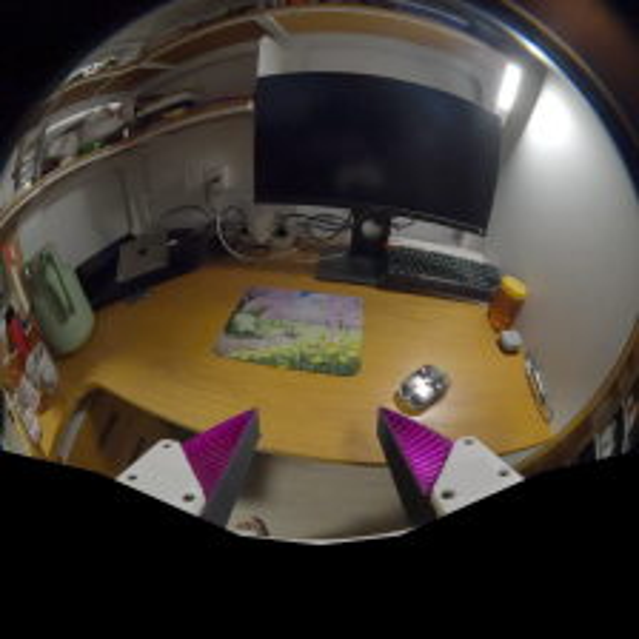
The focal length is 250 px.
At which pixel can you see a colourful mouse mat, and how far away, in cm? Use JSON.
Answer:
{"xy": [295, 329], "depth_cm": 47.6}

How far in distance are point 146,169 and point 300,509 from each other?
1503 mm

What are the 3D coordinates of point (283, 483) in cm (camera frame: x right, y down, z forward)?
(-14.9, 68.3, 86.1)

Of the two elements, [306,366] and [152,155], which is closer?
[306,366]

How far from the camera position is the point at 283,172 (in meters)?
0.474

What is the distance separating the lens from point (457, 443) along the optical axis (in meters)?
0.093

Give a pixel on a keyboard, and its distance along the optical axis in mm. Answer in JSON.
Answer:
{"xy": [429, 275], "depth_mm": 562}

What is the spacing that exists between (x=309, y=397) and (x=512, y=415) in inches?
14.81

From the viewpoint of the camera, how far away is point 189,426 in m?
0.312

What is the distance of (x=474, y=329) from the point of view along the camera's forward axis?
1.637ft

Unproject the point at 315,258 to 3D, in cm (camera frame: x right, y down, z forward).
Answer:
(-1.3, -17.2, 69.8)

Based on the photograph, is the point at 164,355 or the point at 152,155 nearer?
the point at 164,355

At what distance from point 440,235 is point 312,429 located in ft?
2.496

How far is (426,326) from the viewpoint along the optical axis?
49.9 centimetres

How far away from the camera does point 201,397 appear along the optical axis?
0.351 metres

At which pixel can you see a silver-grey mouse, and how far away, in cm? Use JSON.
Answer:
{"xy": [423, 383], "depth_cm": 35.6}

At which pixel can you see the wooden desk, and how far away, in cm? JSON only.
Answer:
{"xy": [172, 338], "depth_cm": 44.3}

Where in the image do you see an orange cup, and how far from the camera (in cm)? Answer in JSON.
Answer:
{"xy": [509, 298], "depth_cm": 44.9}

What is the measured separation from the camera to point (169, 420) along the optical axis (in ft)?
1.042

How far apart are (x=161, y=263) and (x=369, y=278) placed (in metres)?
0.565

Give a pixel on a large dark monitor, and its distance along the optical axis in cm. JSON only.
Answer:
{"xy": [375, 149], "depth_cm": 41.7}

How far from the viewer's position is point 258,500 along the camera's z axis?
79.2 centimetres

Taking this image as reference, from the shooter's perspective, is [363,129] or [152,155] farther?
[152,155]
